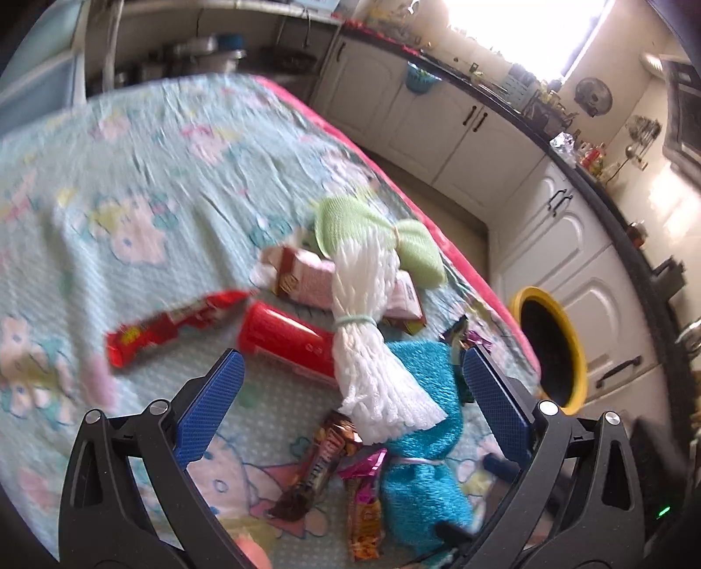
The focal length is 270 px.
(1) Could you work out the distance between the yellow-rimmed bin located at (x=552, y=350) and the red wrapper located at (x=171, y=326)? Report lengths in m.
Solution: 0.68 meters
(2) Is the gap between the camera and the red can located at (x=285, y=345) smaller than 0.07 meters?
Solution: No
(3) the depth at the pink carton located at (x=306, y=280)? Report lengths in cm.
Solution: 19 centimeters
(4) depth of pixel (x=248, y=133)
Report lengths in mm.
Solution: 311 millimeters
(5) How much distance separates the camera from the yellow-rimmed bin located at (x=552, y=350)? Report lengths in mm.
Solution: 473 millimeters
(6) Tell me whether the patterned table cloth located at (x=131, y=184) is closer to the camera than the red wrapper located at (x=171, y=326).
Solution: No
